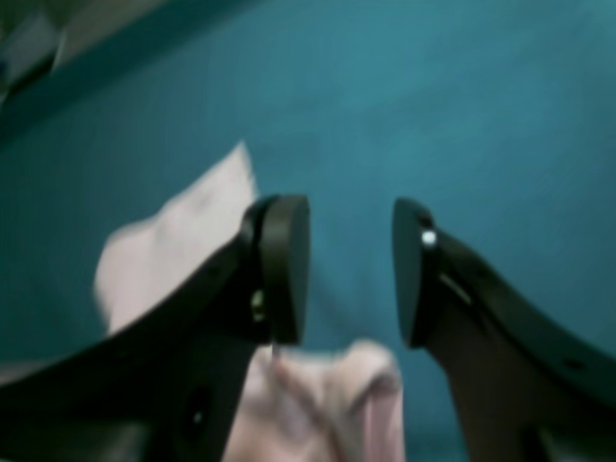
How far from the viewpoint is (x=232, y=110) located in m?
0.334

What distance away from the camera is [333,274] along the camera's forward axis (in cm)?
23.6

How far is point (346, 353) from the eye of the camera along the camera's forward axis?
215 millimetres

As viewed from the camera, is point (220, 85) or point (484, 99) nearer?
point (484, 99)

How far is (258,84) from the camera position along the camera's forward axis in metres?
0.326

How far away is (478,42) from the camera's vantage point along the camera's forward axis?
0.233 metres

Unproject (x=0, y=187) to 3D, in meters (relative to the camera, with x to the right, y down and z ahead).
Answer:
(-0.400, -0.057, 0.505)

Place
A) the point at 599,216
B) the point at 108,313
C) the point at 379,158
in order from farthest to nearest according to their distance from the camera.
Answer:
the point at 108,313, the point at 379,158, the point at 599,216

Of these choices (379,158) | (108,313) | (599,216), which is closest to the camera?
(599,216)

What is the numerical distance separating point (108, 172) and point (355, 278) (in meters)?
0.313

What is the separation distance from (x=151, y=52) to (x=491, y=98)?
15.02 inches

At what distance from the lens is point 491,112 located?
0.216 meters

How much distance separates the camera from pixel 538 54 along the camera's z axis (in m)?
0.214

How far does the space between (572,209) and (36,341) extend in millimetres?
472

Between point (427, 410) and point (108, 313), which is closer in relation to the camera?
point (427, 410)

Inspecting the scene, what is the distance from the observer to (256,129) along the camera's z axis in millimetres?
312

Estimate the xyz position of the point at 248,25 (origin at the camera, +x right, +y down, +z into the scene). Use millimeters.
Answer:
(-57, -201, 352)

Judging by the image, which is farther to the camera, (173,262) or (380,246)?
(173,262)

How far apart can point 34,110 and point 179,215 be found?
35.6cm

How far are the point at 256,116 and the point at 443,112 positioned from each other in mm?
162

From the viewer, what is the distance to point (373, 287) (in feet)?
0.723

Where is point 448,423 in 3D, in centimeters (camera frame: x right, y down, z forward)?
(7.5, 10.3, 18.0)

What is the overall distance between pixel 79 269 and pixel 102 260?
0.035 m
